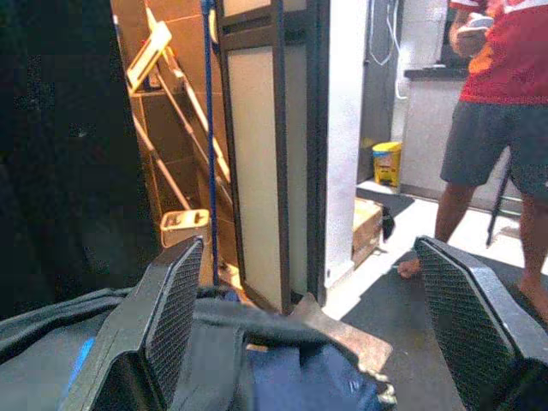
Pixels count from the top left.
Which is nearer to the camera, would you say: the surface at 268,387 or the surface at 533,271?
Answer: the surface at 268,387
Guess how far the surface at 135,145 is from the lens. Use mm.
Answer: 405 millimeters
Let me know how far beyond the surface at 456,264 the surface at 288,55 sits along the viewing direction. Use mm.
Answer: 869 millimeters
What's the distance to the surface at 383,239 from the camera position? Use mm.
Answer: 1545 millimeters
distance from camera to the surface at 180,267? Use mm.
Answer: 89 millimeters
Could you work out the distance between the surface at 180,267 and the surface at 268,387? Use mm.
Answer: 166 millimeters
